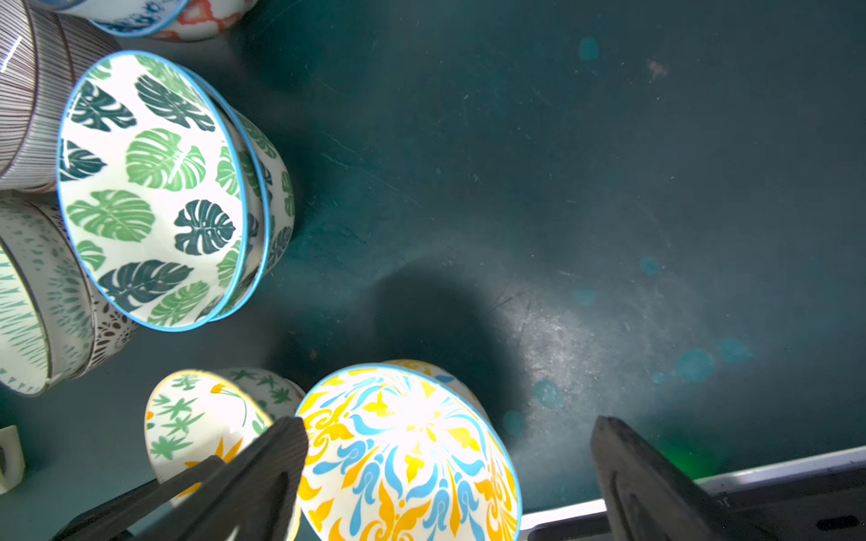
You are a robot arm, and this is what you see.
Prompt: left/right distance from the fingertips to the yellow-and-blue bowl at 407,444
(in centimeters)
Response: Left: 2.3 cm

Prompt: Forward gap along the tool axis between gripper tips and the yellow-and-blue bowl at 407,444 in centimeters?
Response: 5.9 cm

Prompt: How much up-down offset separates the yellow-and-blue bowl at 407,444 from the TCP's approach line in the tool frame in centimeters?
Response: Down: 8.5 cm

